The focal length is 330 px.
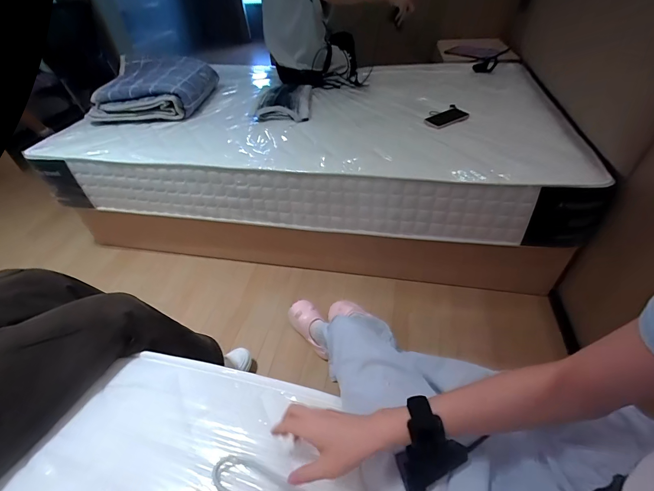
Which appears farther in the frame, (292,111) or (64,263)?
(64,263)

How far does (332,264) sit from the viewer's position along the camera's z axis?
1317 millimetres

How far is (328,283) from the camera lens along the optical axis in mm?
1332

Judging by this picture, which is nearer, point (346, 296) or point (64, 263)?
point (346, 296)

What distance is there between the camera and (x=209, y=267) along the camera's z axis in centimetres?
144.3

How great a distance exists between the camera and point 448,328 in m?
1.257

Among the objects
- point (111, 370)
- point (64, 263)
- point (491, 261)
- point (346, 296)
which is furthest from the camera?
point (64, 263)

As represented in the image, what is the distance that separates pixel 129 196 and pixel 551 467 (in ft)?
4.668

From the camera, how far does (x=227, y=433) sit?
1.556ft

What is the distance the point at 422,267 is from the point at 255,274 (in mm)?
674

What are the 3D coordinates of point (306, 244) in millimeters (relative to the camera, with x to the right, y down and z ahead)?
(-83, -3, 1307)

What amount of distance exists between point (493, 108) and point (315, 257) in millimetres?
868

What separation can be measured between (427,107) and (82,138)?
4.390 ft

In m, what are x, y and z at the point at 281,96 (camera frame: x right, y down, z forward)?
(-0.178, -0.582, 1.283)

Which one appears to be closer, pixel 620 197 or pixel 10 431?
pixel 10 431

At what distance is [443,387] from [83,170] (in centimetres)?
137.8

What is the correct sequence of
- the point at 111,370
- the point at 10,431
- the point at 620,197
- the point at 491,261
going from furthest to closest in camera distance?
the point at 491,261 → the point at 620,197 → the point at 111,370 → the point at 10,431

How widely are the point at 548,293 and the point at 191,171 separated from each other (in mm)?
1321

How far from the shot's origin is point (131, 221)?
4.611 ft

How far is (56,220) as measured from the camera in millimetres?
1799

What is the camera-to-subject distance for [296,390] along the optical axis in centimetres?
53.7

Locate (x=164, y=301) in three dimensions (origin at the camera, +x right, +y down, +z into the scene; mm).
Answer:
(-723, 248, 1461)

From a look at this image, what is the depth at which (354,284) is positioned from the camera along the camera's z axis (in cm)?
132.1
